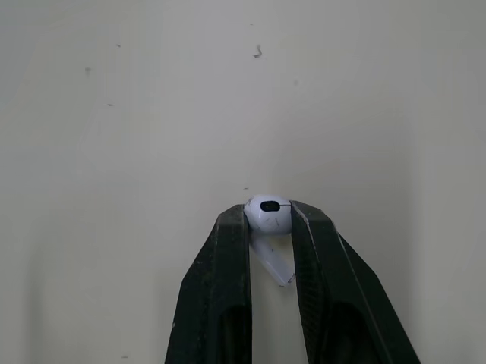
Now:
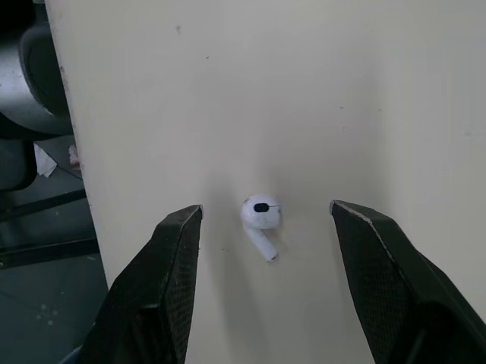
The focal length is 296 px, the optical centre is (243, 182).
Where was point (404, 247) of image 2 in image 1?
on the gripper
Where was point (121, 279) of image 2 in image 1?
on the gripper
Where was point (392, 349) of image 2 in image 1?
on the gripper
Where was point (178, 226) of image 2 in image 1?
on the gripper
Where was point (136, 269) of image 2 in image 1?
on the gripper
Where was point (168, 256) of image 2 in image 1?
on the gripper
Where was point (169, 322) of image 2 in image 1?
on the gripper
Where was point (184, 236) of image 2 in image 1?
on the gripper
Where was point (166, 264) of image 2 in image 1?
on the gripper
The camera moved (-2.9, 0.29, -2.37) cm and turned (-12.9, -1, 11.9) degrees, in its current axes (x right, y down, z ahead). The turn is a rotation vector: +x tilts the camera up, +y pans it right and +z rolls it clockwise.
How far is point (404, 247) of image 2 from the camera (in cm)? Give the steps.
Match in image 1: it moves with the camera, so can't triangulate
Estimated depth: about 6.7 cm
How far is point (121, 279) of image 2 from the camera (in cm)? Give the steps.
Match in image 1: it moves with the camera, so can't triangulate
Estimated depth: about 6.4 cm
